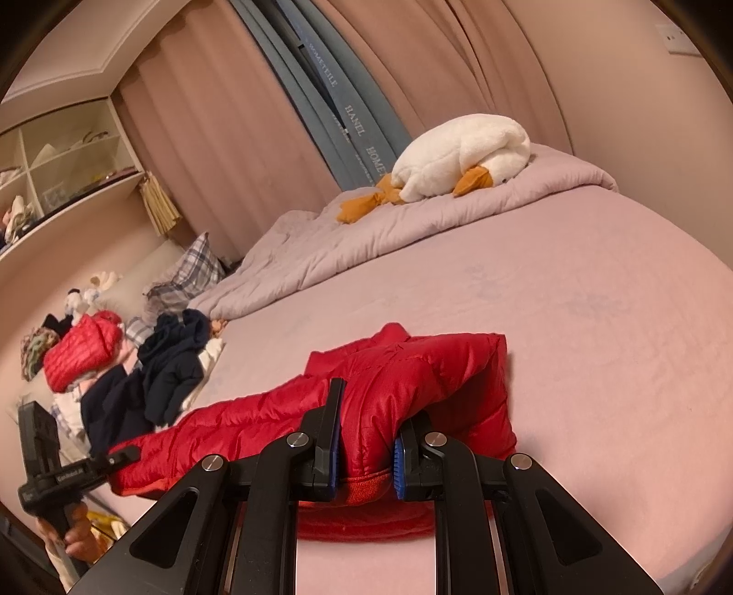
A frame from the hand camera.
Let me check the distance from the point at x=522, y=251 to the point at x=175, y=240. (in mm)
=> 1970 mm
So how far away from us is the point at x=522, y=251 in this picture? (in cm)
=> 49.6 cm
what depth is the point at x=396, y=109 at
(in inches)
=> 43.2 in
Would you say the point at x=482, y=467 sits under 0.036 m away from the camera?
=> no
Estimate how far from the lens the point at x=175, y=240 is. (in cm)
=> 156.5 cm
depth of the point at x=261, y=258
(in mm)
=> 1276 mm
